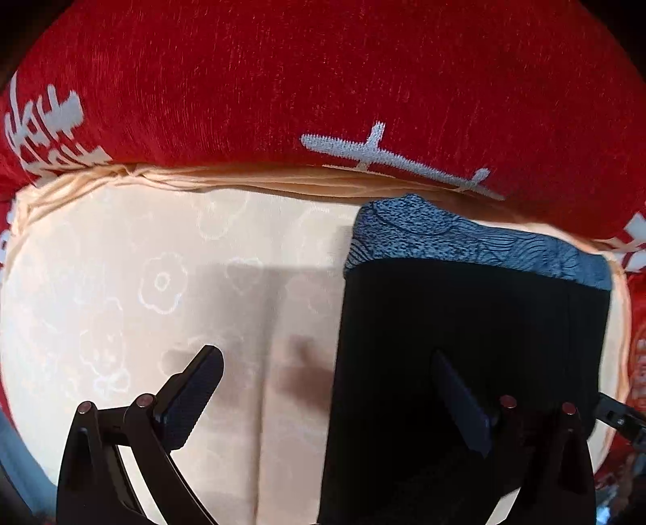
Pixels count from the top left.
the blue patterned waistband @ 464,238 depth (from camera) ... 139mm
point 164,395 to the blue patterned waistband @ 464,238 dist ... 177mm
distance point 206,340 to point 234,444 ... 83mm
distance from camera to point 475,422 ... 64mm
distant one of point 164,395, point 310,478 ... point 310,478
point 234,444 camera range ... 145mm
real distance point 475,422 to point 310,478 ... 143mm
